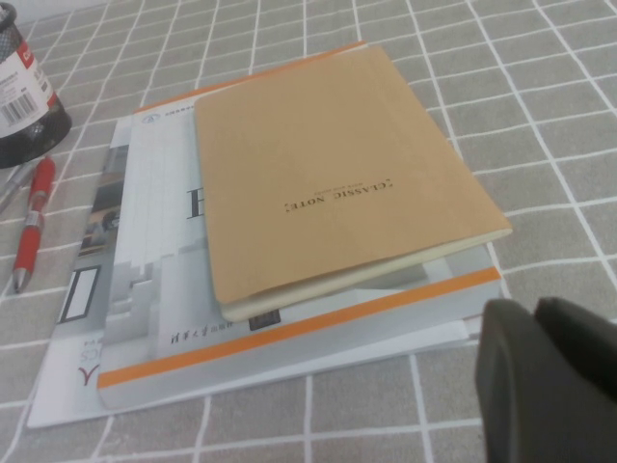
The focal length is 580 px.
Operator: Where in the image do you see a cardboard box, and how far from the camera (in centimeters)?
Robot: I can't see the cardboard box here.
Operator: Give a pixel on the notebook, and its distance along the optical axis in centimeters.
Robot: (x=328, y=184), 33 cm
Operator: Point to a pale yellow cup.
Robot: I don't see any pale yellow cup in this image.
